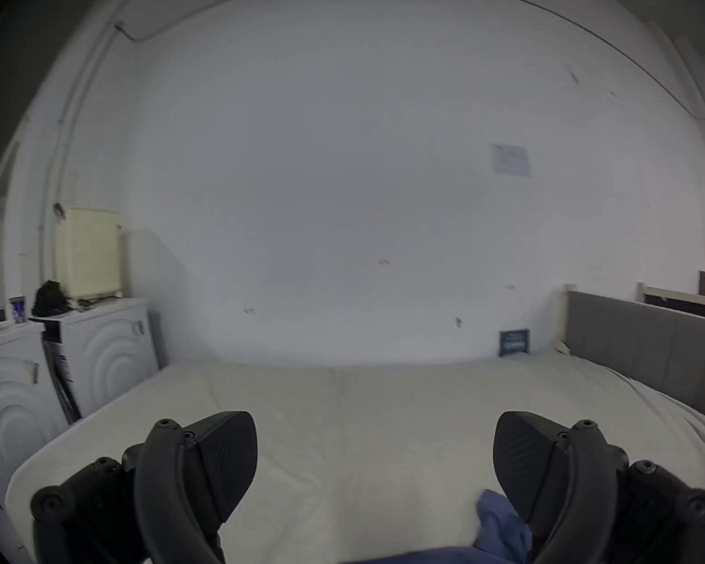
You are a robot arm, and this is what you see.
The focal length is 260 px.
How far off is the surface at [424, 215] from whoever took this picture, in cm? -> 108 centimeters
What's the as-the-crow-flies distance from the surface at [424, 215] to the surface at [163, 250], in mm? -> 1386 millimeters
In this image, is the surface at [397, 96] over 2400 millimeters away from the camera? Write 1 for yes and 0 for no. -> 0
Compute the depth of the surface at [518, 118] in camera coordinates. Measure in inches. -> 39 inches
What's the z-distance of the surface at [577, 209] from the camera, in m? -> 1.01 meters
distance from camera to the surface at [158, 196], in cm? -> 117 centimeters
